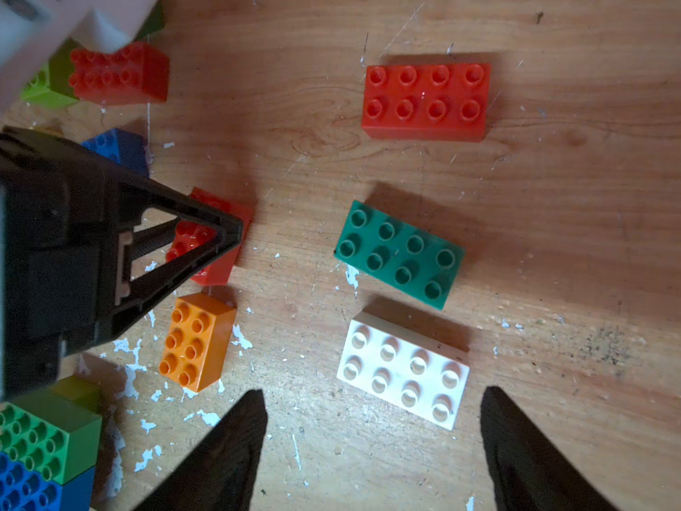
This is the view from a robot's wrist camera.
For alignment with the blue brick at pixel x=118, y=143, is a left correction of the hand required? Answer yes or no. Yes
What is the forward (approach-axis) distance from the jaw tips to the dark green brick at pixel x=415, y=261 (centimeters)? 7 centimeters
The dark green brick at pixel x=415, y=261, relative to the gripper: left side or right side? Right
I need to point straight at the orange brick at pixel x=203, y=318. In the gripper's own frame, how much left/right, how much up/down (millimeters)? Left 109 millimeters, down 43 millimeters
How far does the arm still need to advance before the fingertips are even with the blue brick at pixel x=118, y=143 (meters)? 0.15 meters
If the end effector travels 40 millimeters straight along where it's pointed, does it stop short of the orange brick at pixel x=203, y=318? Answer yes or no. Yes
